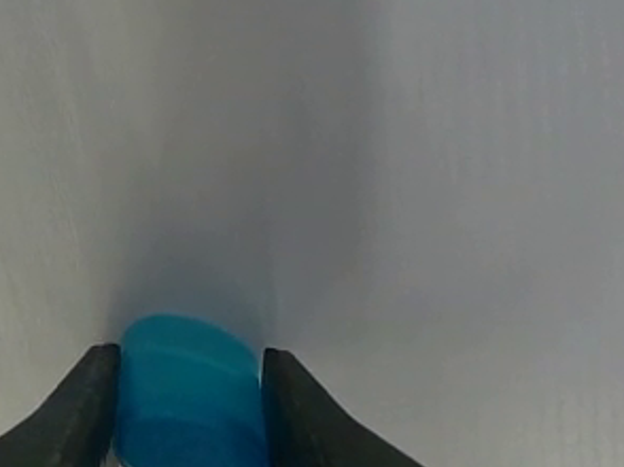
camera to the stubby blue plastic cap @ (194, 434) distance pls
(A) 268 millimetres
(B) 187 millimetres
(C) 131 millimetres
(C)
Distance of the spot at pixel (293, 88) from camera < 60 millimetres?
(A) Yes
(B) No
(B)
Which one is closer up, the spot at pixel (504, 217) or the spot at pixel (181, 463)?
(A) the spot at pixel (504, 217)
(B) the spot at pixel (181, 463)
(B)
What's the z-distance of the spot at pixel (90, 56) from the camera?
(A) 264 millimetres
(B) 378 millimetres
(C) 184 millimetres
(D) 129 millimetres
(D)
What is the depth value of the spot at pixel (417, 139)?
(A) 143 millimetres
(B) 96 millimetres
(A)
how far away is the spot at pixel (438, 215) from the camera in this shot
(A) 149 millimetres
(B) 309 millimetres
(A)
